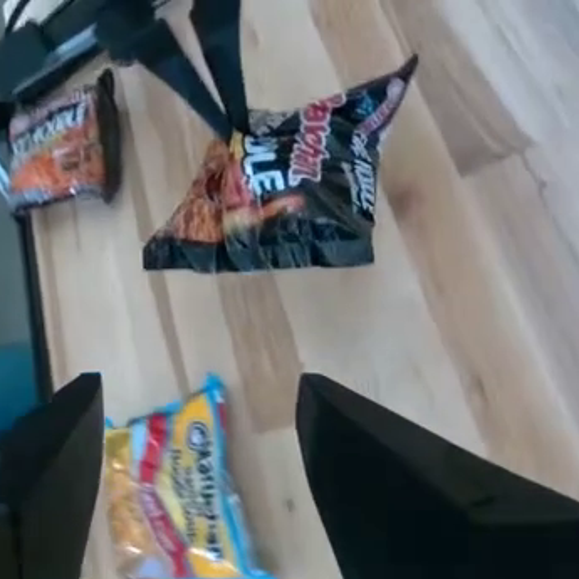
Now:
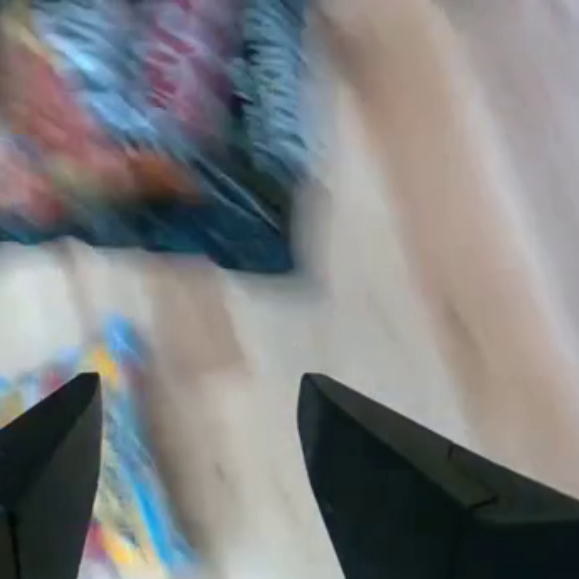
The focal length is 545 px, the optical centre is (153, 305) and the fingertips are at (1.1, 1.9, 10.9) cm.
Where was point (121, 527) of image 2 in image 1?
[209, 544]
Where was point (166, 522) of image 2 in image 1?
[245, 544]
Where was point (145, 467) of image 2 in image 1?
[233, 495]
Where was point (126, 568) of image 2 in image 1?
[209, 578]
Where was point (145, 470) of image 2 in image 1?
[233, 498]
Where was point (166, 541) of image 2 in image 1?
[246, 557]
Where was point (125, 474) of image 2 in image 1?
[217, 499]
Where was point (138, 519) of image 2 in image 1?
[224, 537]
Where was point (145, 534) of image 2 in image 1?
[230, 550]
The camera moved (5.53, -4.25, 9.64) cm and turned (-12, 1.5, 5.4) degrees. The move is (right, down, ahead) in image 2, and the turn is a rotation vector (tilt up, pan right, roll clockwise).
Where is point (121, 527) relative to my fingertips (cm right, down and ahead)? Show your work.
In image 1: (209, 544)
Lens distortion: small
Without the rotation = (209, 544) rotated by (12, -1.5, -5.4) degrees = (207, 412)
Parallax in y = 412 − 527 = -115 px
Pixels from centre = 412 − 305 = 107 px
Depth = (focal length × move down − pixels from centre × move ahead) / parallax = (545 × (-4.25) − 107 × 9.64) / (-115) = (-2316.25 − 1031.48) / (-115) = -3347.73 / (-115) = 29.1 cm
Right of the camera = (x − centre x) × depth / focal length = (121 − 153) × 29.1 / 545 = -1.7 cm
Down from the camera = (y − centre y) × depth / focal length = (527 − 305) × 29.1 / 545 = 11.9 cm
Offset = (right, down, depth) − fingertips = (-1.7, 11.9, 29.1) − (1.1, 1.9, 10.9) = (-2.8, 10.0, 18.2) cm
Would the fingertips close on that exact spot? no
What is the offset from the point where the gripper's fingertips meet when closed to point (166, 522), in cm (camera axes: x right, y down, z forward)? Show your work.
In image 1: (245, 544)
Lens distortion: small
Without the rotation = (245, 544) rotated by (12, -1.5, -5.4) degrees = (240, 409)
Parallax in y = 409 − 522 = -113 px
Pixels from centre = 409 − 305 = 104 px
Depth = (focal length × move down − pixels from centre × move ahead) / parallax = (545 × (-4.25) − 104 × 9.64) / (-113) = (-2316.25 − 1002.56) / (-113) = -3318.81 / (-113) = 29.4 cm
Right of the camera = (x − centre x) × depth / focal length = (166 − 153) × 29.4 / 545 = 0.7 cm
Down from the camera = (y − centre y) × depth / focal length = (522 − 305) × 29.4 / 545 = 11.7 cm
Offset = (right, down, depth) − fingertips = (0.7, 11.7, 29.4) − (1.1, 1.9, 10.9) = (-0.4, 9.8, 18.5) cm
Would the fingertips close on that exact spot? no
